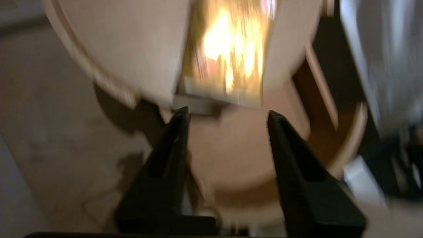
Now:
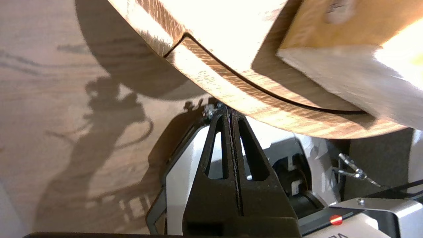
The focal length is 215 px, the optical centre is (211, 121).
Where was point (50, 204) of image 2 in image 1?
out of view
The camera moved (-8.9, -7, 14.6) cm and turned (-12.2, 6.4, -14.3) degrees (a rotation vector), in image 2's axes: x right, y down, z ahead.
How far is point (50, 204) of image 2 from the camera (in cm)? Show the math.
In image 1: out of view, so can't triangulate
Estimated depth: about 71.7 cm
